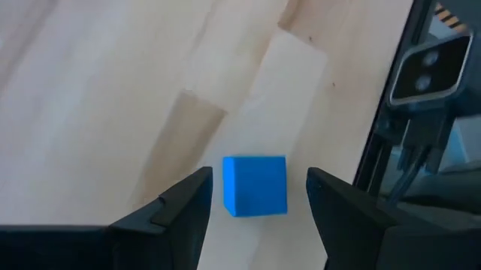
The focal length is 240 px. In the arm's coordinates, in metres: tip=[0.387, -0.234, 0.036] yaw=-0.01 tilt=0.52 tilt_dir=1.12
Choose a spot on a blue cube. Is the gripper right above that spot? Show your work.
Blue cube: at (255, 186)
Going straight down, the gripper lands at: (257, 178)
Gap right in the image ~ 0.000 m
Gap up in the image ~ -0.004 m
Image right, in the arm's axes = (cos(yaw), sin(yaw)) = (cos(-0.01), sin(-0.01)) = (1.000, -0.010)
Image up, in the arm's axes = (-sin(yaw), cos(yaw)) = (0.010, 1.000)
Move = gap right * image right + gap up * image up = 0.000 * (1.000, -0.010) + (-0.004) * (0.010, 1.000) = (0.000, -0.004) m
Target = tip + move = (0.387, -0.234) + (0.000, -0.004) = (0.387, -0.238) m
Length of the move = sqrt(0.000**2 + (-0.004)**2) = 0.004 m
Lined up (within 0.02 m)? 0.004 < 0.02, so yes
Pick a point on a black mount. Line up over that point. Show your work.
Black mount: at (431, 64)
Going straight down, the gripper lands at: (257, 178)
Gap right in the image ~ 0.107 m
Gap up in the image ~ 0.066 m
Image right, in the arm's axes = (cos(yaw), sin(yaw)) = (cos(-0.01), sin(-0.01)) = (1.000, -0.010)
Image up, in the arm's axes = (-sin(yaw), cos(yaw)) = (0.010, 1.000)
Move = gap right * image right + gap up * image up = 0.107 * (1.000, -0.010) + 0.066 * (0.010, 1.000) = (0.108, 0.065) m
Target = tip + move = (0.387, -0.234) + (0.108, 0.065) = (0.495, -0.169) m
Length of the move = sqrt(0.108**2 + 0.065**2) = 0.126 m
Lined up already (within 0.02 m)? 0.126 >= 0.02, so no
